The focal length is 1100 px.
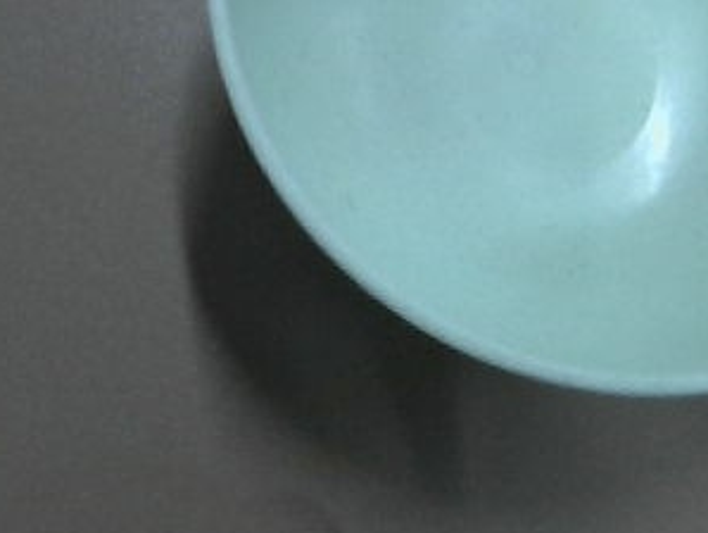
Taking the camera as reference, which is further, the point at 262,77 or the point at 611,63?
the point at 611,63

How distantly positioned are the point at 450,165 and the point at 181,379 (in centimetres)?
6.8

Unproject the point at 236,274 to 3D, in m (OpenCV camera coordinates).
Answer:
(-0.023, 0.002, 0.218)

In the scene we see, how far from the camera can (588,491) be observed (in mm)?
225

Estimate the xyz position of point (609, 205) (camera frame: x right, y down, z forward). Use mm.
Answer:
(50, -12, 224)

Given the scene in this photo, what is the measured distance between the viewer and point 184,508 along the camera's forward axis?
21.2cm

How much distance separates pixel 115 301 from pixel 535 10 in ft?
0.341

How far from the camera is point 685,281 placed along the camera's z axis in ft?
0.668

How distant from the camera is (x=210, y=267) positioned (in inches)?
8.56

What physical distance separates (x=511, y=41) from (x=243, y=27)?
0.075 metres

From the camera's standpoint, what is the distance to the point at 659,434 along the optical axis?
22.8 centimetres

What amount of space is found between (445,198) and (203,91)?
0.053m

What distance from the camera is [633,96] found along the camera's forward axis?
0.229 m

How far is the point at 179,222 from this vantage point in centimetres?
21.7

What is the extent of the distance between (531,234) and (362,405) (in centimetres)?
4.7

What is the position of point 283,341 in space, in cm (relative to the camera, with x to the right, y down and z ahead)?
(-1.4, 1.5, 21.8)

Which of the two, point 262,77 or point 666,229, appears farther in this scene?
point 666,229

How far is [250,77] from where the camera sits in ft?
0.552

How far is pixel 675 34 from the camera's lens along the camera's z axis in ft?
0.755

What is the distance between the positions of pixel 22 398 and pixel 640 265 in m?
0.120
